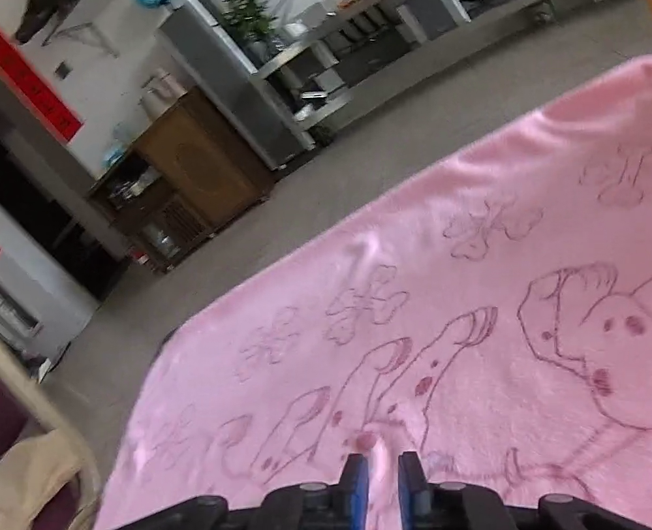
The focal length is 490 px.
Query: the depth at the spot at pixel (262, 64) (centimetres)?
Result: 212.2 centimetres
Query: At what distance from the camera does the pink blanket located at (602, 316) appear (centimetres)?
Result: 20.5 centimetres
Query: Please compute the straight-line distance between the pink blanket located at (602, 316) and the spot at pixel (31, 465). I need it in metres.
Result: 0.506 metres
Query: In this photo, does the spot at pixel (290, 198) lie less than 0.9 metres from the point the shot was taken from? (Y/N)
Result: N
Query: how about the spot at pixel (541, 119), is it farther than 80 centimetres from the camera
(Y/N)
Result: N
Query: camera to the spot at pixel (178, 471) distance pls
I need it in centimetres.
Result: 34.6 centimetres
